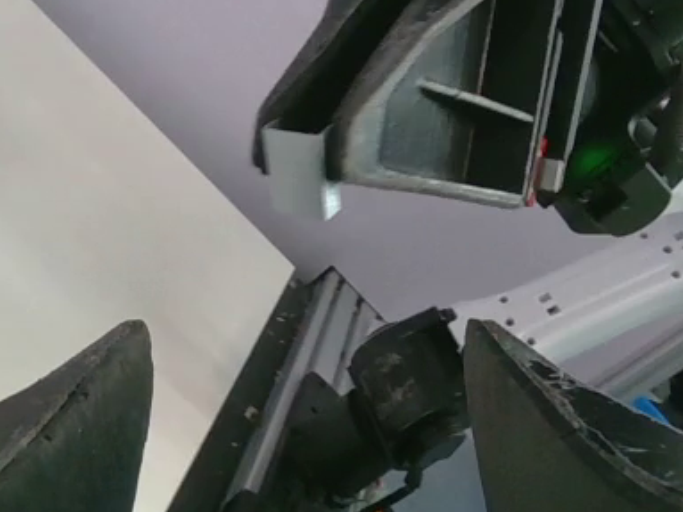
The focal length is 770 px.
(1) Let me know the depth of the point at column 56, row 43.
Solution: Close to 71.2 cm.
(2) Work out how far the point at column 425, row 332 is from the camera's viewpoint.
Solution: It's roughly 50.3 cm from the lens.
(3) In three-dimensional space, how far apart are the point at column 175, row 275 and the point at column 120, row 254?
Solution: About 5.5 cm apart.
